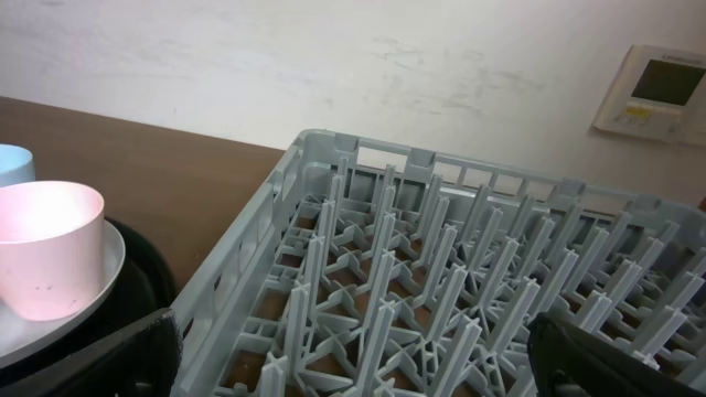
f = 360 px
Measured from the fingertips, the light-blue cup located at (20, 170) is 0.325 m away.
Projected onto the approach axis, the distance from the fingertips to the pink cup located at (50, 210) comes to 0.171 m.
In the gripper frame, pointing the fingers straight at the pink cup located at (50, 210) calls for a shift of 0.232 m to the left and 0.051 m down.
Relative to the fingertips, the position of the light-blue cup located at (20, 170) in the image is higher.
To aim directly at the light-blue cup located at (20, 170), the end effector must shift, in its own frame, down.
